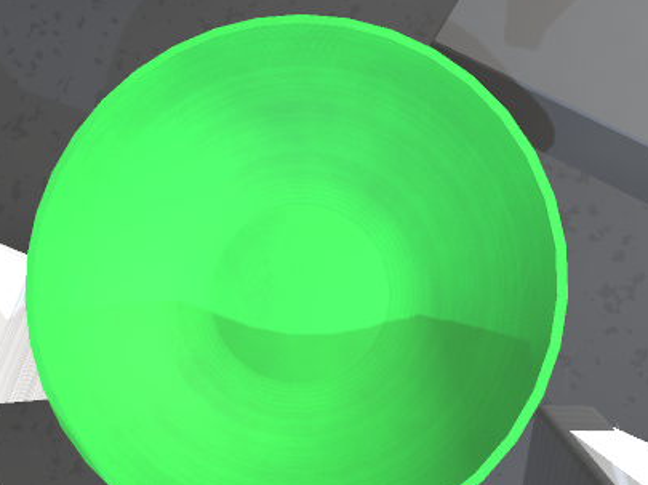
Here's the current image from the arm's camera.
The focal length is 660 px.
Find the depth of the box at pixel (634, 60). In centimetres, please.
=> 23.0 centimetres
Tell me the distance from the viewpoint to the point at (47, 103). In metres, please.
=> 0.294 metres
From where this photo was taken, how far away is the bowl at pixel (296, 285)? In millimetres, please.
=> 264 millimetres
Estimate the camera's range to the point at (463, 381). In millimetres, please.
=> 231 millimetres
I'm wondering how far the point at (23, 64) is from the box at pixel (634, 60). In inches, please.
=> 9.7 inches
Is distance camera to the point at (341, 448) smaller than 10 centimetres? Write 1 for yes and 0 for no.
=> 0
